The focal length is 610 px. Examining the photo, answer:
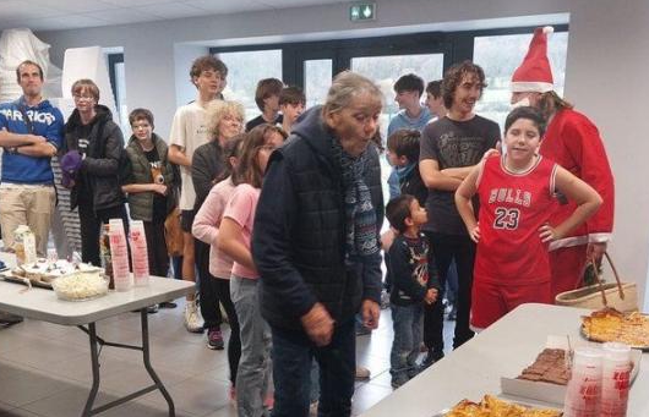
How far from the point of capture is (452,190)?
9.22ft

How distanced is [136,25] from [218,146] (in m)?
3.67

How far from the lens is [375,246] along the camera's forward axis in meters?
1.85

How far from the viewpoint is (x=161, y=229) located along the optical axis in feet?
14.2

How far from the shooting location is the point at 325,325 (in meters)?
1.60

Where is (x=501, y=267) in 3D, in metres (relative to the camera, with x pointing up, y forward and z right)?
(-0.22, 2.23, 0.65)

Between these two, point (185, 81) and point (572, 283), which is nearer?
point (572, 283)

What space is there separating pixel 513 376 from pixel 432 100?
3.17 m

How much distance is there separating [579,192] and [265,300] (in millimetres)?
1266

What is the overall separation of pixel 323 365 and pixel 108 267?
1.13 metres

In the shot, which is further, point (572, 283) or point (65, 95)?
point (65, 95)

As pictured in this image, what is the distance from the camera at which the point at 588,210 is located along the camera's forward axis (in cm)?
227

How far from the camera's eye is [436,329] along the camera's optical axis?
3063mm

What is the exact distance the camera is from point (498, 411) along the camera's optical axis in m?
1.15

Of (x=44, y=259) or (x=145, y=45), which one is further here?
(x=145, y=45)

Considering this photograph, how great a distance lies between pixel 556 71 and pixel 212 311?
3.03 m

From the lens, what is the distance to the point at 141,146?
4.28 meters

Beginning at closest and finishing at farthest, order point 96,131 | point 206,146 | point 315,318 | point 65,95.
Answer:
point 315,318
point 206,146
point 96,131
point 65,95

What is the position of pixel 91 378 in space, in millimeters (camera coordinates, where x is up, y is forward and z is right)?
(-916, 3245, -1256)

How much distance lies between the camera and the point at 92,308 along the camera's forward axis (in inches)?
84.3

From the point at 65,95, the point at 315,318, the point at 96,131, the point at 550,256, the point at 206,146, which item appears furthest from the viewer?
the point at 65,95

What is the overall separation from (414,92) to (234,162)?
227cm

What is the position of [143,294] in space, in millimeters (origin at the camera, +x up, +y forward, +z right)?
(-331, 2340, -698)
